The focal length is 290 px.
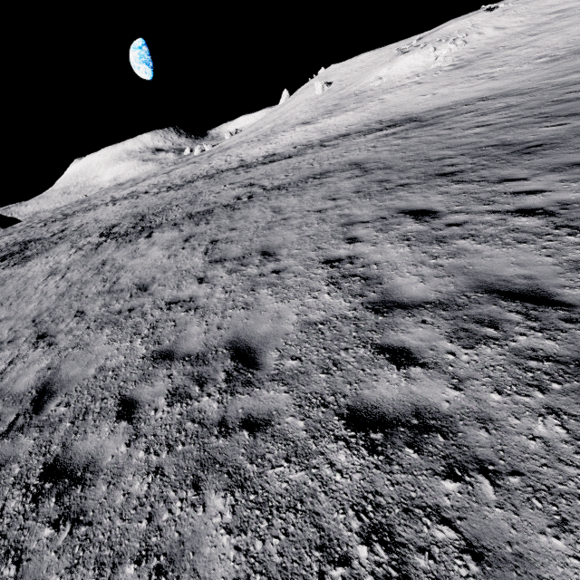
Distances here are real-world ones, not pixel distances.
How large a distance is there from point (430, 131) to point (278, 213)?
1113 cm

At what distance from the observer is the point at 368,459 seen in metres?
2.76

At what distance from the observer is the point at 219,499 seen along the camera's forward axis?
2.86m

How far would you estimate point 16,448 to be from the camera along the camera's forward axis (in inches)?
176

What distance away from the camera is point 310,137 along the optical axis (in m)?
32.9

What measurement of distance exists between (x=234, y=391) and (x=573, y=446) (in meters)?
3.54

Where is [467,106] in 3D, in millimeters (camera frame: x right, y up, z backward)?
(12047, 12478, -19719)

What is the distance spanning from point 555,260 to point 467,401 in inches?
123

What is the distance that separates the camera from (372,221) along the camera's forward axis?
791 centimetres

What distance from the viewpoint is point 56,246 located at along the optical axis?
73.0 ft

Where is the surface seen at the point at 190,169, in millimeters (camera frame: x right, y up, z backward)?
(-16564, 20194, -48406)

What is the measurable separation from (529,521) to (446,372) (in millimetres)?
1452

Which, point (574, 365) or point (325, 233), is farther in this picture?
point (325, 233)

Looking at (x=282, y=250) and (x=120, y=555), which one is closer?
(x=120, y=555)

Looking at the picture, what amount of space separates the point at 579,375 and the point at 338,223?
258 inches

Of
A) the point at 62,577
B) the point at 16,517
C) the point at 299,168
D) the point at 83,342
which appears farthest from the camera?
the point at 299,168

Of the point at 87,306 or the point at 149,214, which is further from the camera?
the point at 149,214

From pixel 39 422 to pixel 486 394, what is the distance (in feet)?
21.6

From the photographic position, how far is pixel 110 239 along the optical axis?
697 inches

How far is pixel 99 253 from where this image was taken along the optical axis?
15.3 metres

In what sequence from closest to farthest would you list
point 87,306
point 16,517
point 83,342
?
point 16,517 < point 83,342 < point 87,306

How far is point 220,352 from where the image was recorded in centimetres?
502

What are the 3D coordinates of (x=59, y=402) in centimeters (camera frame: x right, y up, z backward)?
(-412, -202, -518)
